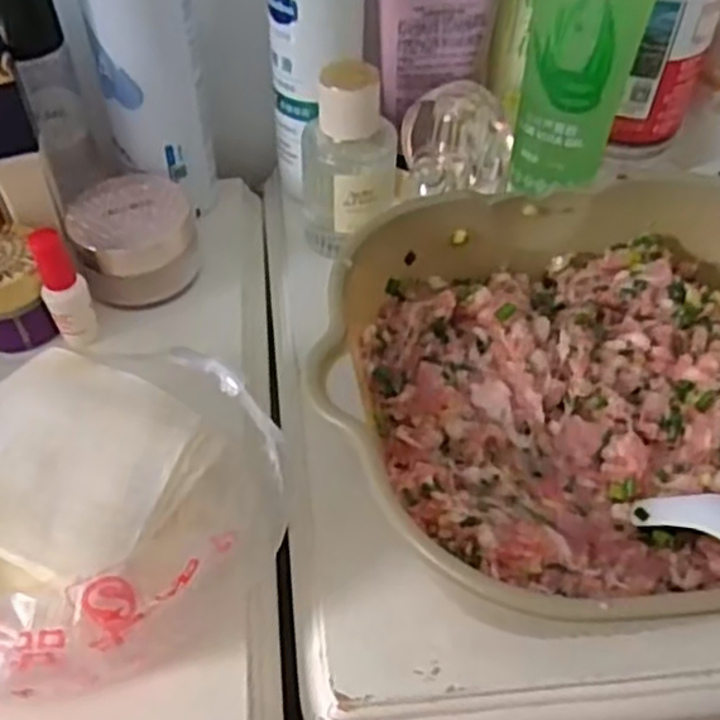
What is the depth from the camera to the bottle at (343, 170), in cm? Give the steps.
Edge pixels: (335, 61), (333, 257)
True span across the line of sight ≈ 10.7 cm
Apparent span = √((335 − 333)² + (257 − 61)²) = 196 px
Focal length ≈ 830 px
Depth = focal length × true span / apparent span = 830 × 10.7 / 196 = 45.3 cm
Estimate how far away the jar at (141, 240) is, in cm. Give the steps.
Edge pixels: (65, 232), (197, 232)
True span across the line of sight ≈ 7.5 cm
Apparent span = 197 − 65 = 132 px
Depth = focal length × true span / apparent span = 830 × 7.5 / 132 = 47.2 cm
